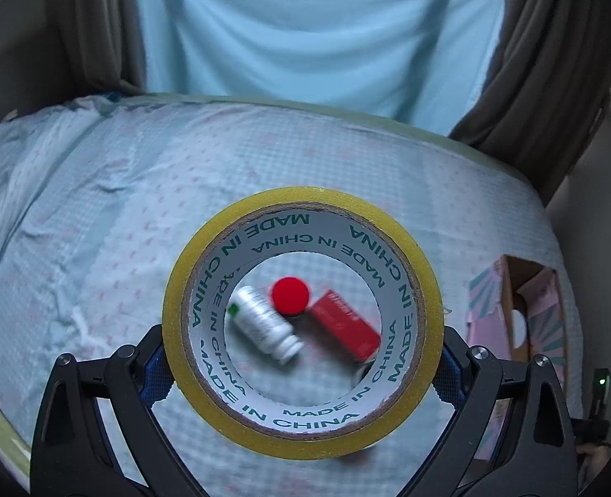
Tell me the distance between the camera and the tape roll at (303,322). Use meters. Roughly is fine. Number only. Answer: 0.36
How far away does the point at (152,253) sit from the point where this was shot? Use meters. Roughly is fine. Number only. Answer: 0.38
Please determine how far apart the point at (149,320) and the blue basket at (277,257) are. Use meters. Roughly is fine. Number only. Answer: blue basket not visible
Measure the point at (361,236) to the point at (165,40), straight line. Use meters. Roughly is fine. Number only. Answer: 1.20
